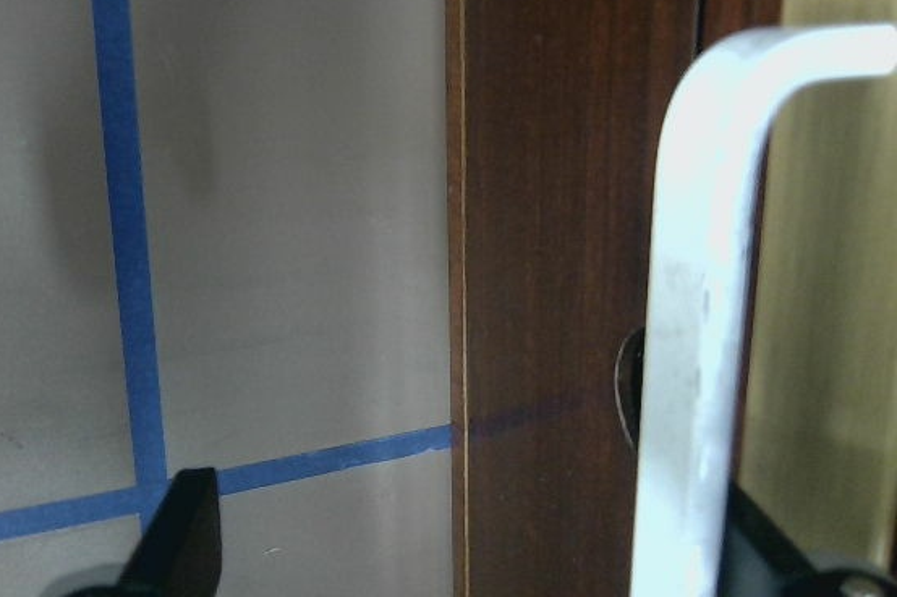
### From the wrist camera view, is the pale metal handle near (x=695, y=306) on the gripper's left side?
No

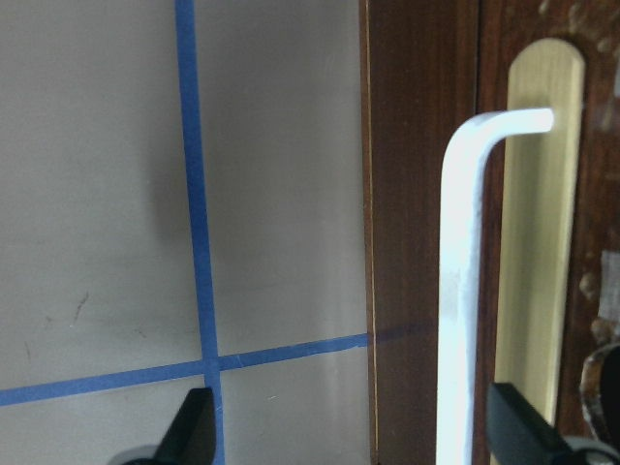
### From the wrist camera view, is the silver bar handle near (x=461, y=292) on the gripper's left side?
No

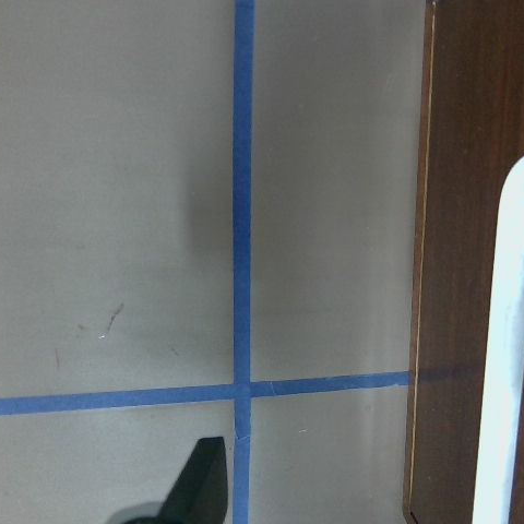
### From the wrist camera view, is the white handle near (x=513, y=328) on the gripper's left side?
No

